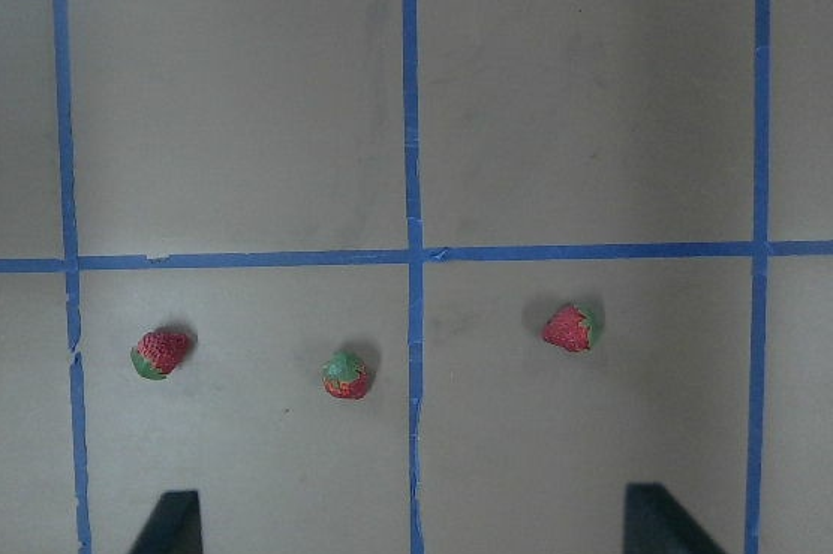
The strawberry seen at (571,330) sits 12.7 inches from the gripper's fingertips.
